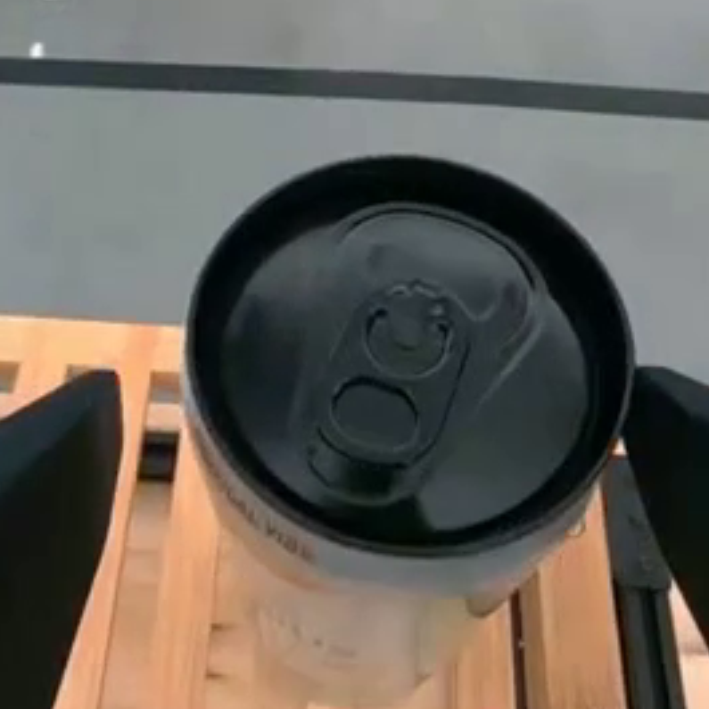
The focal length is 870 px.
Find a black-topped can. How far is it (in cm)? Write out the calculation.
Pixel: (410, 351)
Edge pixels: (221, 242), (539, 559)
Apparent size = √((539 − 221)² + (559 − 242)²) = 449 px
Physical size ≈ 5.5 cm
Depth = focal length × physical size ÷ apparent size = 870 × 5.5 ÷ 449 = 10.7 cm
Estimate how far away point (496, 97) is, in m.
1.765
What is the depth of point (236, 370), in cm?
10.7
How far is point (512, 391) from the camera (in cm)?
10.4
